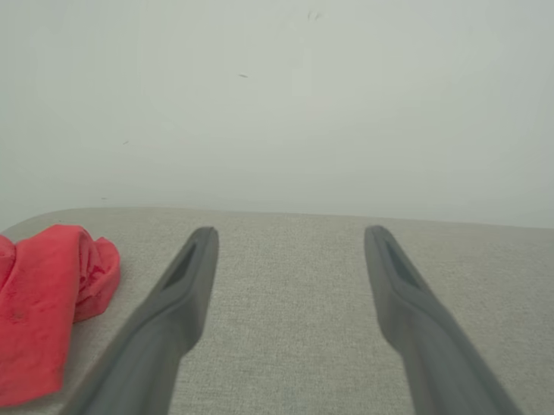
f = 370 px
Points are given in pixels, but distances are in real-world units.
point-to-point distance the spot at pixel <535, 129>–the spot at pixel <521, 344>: 458 mm
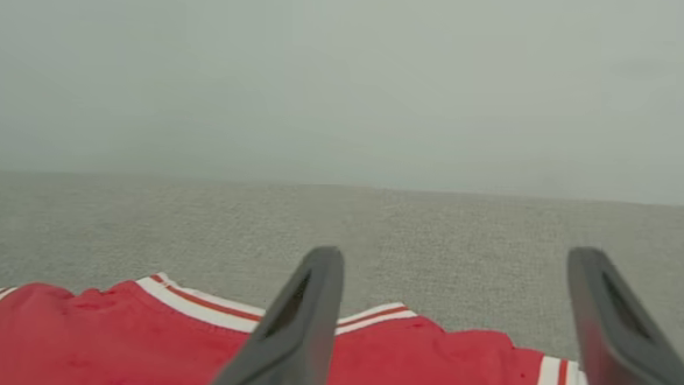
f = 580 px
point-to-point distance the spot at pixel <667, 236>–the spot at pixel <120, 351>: 339 mm
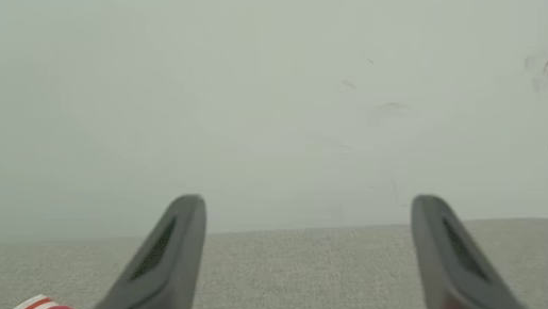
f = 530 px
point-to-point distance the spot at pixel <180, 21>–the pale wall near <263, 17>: 88 mm
